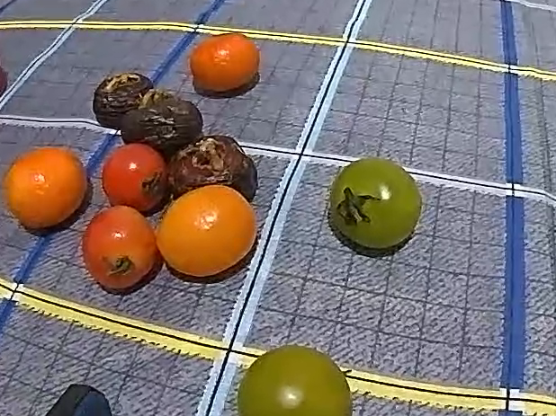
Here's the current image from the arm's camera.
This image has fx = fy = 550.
the green tomato at <374, 201>, width
In m, please.
The green tomato at <374, 201>: about 0.04 m.
